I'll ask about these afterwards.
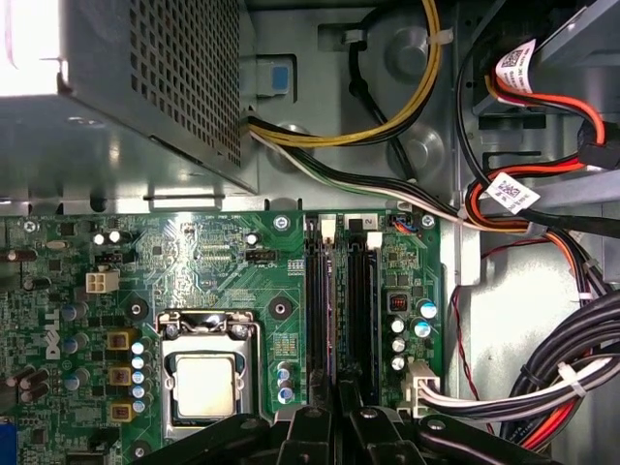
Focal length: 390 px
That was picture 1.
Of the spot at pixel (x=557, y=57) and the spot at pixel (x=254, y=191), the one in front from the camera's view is the spot at pixel (x=557, y=57).
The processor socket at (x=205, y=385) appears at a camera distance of nineteen centimetres.
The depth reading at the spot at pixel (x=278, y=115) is twenty centimetres.
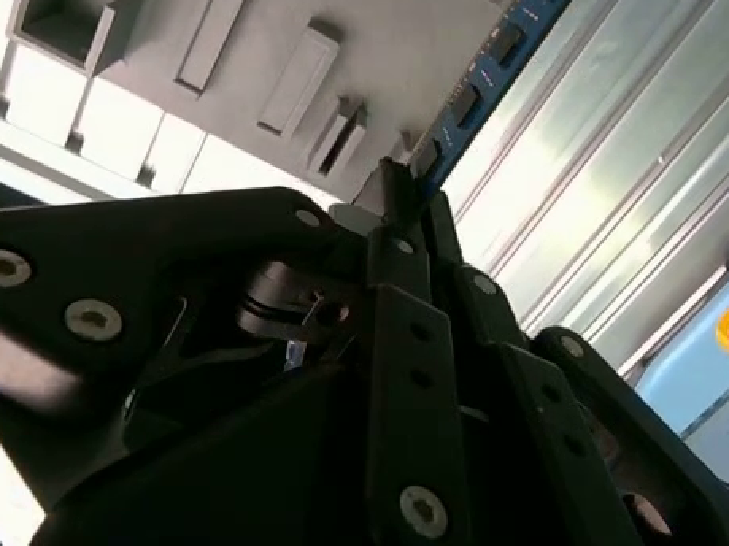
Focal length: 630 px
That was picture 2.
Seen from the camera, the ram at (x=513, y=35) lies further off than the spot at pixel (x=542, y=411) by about five centimetres.
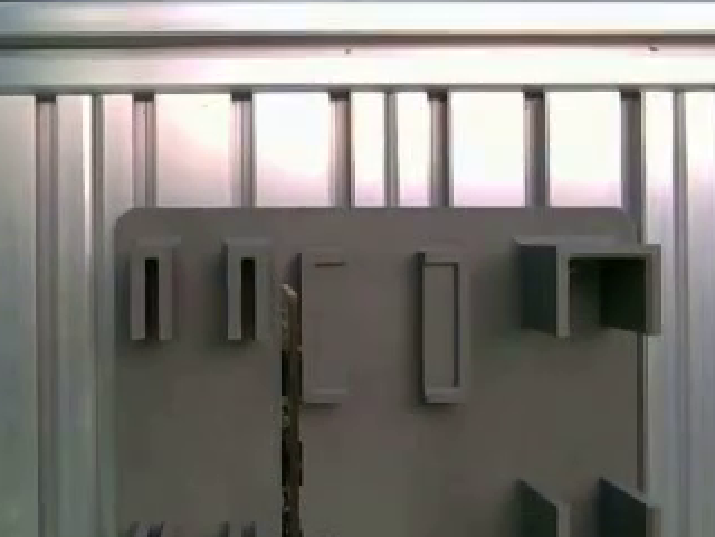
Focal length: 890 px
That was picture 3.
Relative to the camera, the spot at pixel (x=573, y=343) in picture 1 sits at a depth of fourteen centimetres.
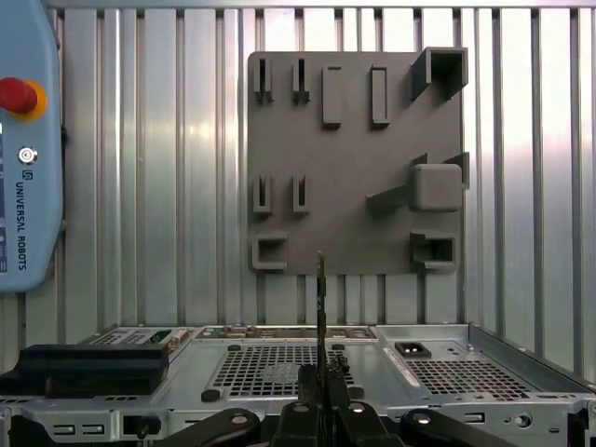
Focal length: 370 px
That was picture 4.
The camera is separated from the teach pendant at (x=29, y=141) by thirty-three centimetres.
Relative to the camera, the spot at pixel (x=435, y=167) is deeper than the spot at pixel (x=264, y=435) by eleven centimetres.
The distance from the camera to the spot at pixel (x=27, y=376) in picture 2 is seven centimetres.
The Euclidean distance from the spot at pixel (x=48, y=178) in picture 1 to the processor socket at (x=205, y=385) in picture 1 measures twelve centimetres.
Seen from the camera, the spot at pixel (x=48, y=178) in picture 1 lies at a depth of thirteen centimetres.
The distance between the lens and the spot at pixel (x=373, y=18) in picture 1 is twenty centimetres.
